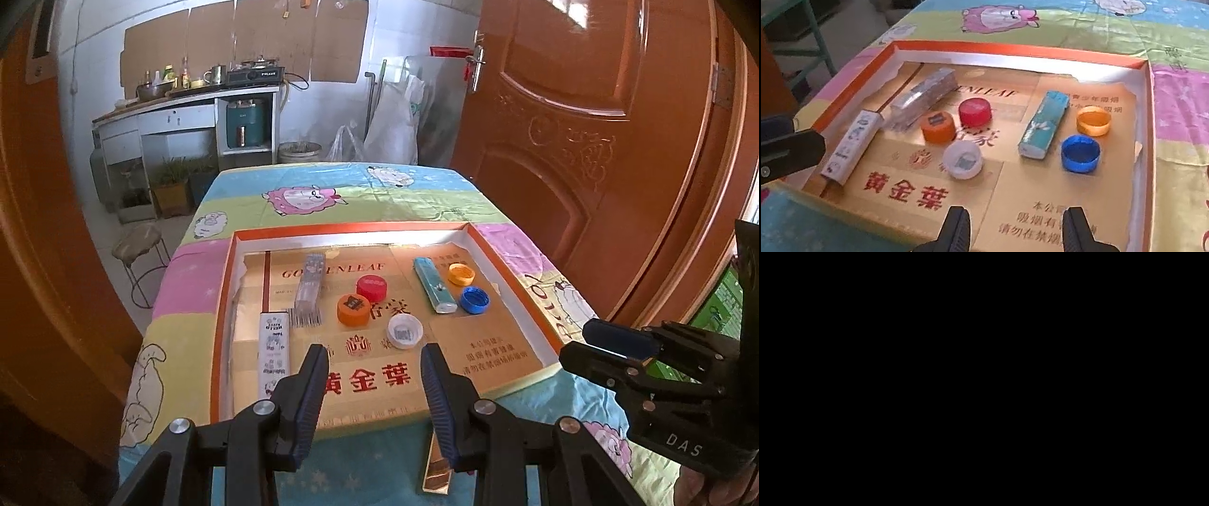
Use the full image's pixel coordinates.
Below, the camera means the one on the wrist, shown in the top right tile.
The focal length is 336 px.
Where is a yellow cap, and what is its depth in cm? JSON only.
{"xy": [1093, 120], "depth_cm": 28.8}
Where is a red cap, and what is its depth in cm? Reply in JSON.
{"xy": [975, 111], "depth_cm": 29.6}
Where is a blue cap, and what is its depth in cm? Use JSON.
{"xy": [1080, 154], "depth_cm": 25.9}
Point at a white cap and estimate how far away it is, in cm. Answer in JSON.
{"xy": [962, 160], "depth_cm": 25.8}
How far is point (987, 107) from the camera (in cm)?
30.2
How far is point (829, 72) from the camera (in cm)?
163.2
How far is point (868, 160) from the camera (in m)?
0.279
